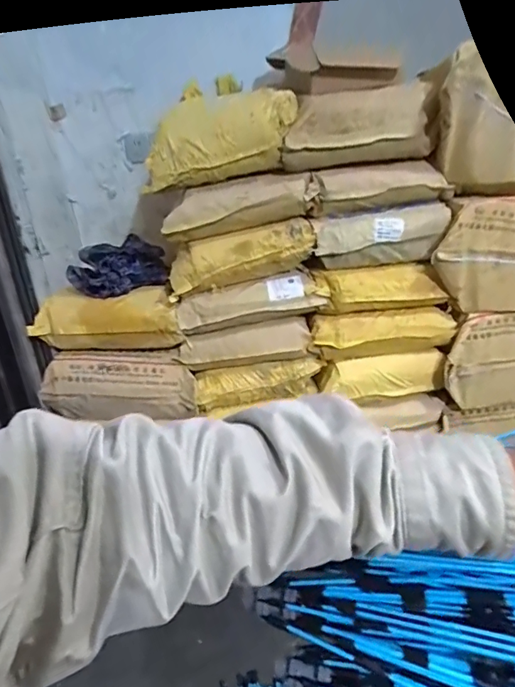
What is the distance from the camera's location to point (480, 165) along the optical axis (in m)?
1.146

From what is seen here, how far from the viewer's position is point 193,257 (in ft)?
3.960

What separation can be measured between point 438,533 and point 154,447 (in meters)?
0.150

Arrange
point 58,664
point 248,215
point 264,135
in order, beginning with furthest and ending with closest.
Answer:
point 248,215 > point 264,135 > point 58,664

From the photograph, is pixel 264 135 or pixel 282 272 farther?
pixel 282 272

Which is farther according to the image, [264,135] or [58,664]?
[264,135]

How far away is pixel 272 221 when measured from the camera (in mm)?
1226

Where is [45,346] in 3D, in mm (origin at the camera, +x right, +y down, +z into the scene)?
(-613, 10, 1289)

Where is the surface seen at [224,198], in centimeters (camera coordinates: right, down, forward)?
(-8.6, -37.8, 116.3)

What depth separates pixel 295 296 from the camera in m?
1.273

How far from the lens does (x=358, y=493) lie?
226mm

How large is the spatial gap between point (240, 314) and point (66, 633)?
1101mm

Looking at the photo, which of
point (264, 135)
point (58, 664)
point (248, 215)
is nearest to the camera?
point (58, 664)

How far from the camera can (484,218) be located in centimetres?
114.4

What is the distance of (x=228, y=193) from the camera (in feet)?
3.821

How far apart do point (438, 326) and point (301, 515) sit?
1.199 metres

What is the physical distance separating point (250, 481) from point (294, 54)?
138.4 cm

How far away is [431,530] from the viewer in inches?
8.76

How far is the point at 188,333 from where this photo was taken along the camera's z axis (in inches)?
50.79

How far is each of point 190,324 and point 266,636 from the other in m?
0.795

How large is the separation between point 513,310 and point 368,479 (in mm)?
1228

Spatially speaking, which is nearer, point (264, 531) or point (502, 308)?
point (264, 531)

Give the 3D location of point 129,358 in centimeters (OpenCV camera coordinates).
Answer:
(-38.1, 4.4, 132.9)
